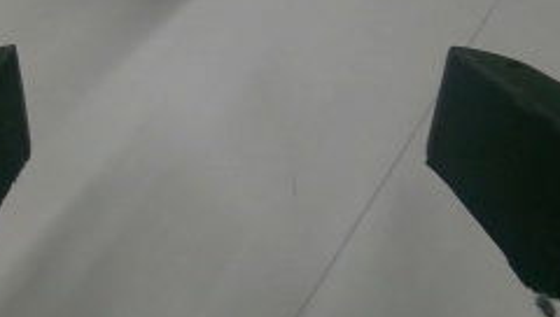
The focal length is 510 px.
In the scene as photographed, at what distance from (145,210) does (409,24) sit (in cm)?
11.1

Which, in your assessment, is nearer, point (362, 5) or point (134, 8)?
point (134, 8)

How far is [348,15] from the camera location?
0.575 ft

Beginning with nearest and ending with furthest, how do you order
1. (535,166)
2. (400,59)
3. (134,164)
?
1. (535,166)
2. (134,164)
3. (400,59)

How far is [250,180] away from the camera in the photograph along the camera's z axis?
0.467 feet

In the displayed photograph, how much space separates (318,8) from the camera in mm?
173

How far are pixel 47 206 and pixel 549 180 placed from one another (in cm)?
10.8

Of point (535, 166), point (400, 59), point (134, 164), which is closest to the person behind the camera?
point (535, 166)

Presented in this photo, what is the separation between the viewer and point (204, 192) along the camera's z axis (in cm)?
13.7

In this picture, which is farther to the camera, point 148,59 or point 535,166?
point 148,59

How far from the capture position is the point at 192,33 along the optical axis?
0.514 feet

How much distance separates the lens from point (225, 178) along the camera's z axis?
0.462 ft

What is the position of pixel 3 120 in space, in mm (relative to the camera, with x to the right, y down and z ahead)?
(-49, -7, 84)

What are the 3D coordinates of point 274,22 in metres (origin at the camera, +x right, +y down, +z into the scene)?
(-0.002, -0.045, 0.166)

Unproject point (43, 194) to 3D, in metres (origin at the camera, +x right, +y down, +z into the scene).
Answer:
(-0.062, 0.010, 0.125)

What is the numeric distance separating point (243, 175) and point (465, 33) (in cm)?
9.7

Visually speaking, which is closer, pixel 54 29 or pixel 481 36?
pixel 54 29

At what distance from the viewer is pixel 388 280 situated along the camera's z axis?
141 millimetres

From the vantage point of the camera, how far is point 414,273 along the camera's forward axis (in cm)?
14.4

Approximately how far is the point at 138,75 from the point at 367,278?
0.085m

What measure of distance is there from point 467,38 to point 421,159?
0.175 feet

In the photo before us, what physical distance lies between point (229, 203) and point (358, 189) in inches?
1.47

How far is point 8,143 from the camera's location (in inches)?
3.36
